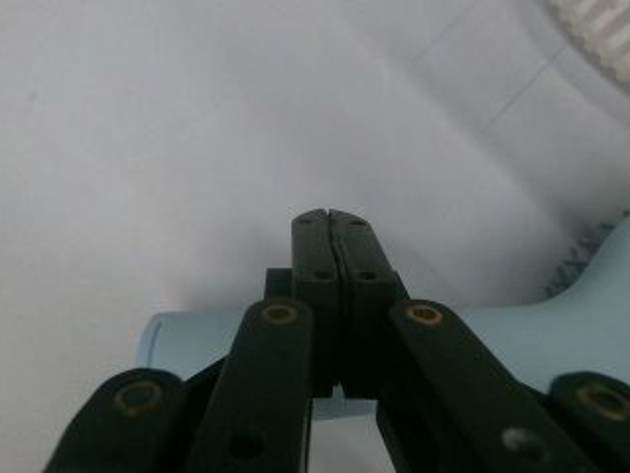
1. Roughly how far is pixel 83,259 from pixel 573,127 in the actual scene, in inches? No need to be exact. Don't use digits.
Six inches.
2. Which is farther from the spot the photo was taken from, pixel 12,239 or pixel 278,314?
Pixel 12,239.
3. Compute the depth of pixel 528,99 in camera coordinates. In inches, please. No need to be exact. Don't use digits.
Five inches.
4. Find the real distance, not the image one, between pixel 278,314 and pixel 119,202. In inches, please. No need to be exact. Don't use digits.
Three inches.
